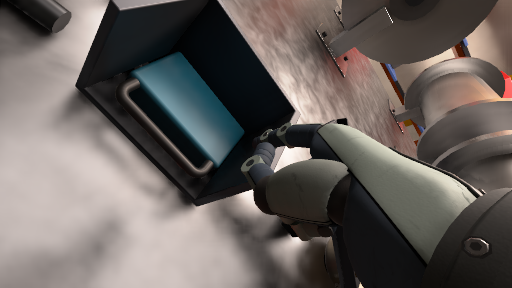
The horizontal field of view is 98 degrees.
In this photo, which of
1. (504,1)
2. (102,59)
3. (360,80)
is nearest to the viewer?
(102,59)

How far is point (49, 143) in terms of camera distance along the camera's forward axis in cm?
21.7

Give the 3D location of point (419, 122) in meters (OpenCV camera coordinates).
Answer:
(1.310, -0.172, 1.806)

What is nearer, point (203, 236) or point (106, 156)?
point (106, 156)

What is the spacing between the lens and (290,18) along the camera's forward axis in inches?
33.36

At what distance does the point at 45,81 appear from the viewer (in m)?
0.231

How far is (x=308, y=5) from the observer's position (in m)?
1.107

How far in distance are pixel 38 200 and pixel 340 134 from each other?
25.4 cm

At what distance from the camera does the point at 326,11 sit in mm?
1367

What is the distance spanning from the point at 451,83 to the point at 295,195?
6.168 feet

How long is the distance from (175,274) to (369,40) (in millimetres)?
1206

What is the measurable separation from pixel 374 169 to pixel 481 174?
1.183m

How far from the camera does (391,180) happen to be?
0.210 feet

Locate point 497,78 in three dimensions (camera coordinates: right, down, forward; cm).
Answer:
(157.7, -42.8, 147.2)

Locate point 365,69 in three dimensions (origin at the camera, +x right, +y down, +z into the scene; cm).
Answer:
(79.9, -54.4, 164.5)

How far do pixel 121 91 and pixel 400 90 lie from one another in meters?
3.211

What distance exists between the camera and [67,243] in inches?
7.93

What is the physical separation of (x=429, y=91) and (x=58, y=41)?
1.949 meters

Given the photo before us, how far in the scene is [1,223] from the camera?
17.8 centimetres

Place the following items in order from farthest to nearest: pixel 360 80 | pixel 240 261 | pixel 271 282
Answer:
pixel 360 80 > pixel 271 282 > pixel 240 261

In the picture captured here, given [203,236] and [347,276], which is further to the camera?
[347,276]

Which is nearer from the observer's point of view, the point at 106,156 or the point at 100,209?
the point at 100,209

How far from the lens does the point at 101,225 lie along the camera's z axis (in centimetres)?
22.3
